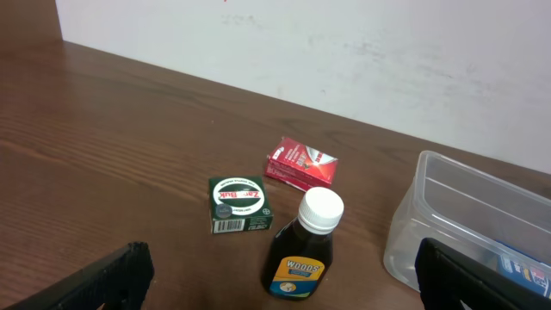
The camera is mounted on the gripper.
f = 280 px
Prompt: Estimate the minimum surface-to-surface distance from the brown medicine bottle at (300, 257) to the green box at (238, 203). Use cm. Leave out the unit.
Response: 5.4

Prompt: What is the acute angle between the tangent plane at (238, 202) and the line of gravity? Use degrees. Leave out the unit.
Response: 85

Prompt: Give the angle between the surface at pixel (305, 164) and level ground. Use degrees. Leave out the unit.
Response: 3

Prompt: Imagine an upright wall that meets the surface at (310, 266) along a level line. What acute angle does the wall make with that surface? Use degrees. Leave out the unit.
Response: 0

